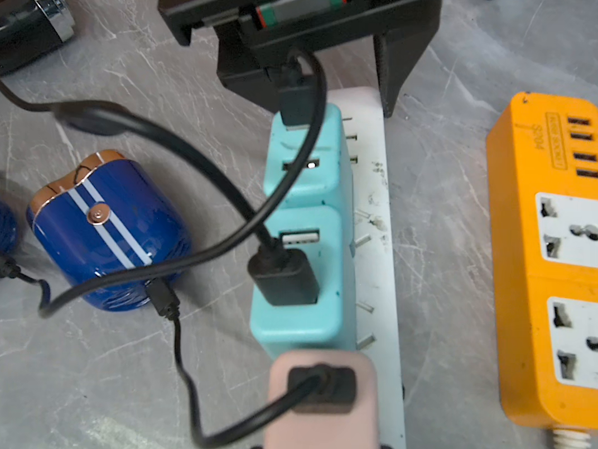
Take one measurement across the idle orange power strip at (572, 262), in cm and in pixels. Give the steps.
True span ≈ 15.7 cm
Opposite edges: (563, 97), (582, 429)
Span in the image = √((582 - 563)² + (429 - 97)²) = 333 px
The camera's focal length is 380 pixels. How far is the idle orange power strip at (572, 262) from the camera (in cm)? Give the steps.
Depth = focal length × true span / span in the image = 380 × 15.7 / 333 = 17.9 cm
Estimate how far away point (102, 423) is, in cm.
16.7
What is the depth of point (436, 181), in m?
0.219
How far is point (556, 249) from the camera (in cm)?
17.2
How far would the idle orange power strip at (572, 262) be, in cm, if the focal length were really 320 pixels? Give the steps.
Depth = focal length × true span / span in the image = 320 × 15.7 / 333 = 15.1 cm
